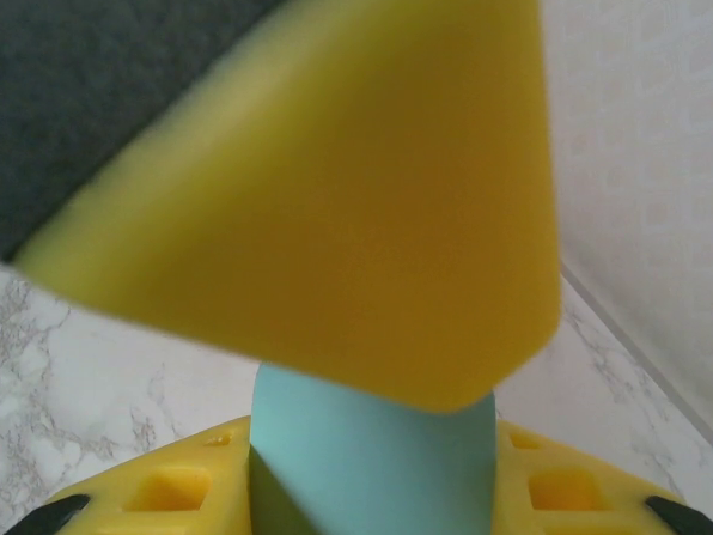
Could you tell me how far apart point (314, 479) and point (78, 364) really are? Answer in a sentence.

In the real scene, point (314, 479) and point (78, 364) are separated by 37.8cm, point to point.

Tell me the distance from the viewpoint to point (707, 324). Answer in a sentence.

Point (707, 324) lies at roughly 47.4cm from the camera.

depth from camera for point (652, 285)
Answer in a sentence.

In camera coordinates, point (652, 285) has a depth of 51.9cm.

Which sits further from the lens, point (297, 451) or point (78, 364)? Answer in a sentence.

When point (78, 364) and point (297, 451) are compared by camera distance, the farther is point (78, 364).

camera to point (592, 293) longer than camera to point (414, 426)?

Yes

Can you tell how far point (314, 479) is from the camera? Answer in a sentence.

The depth of point (314, 479) is 7.3cm.

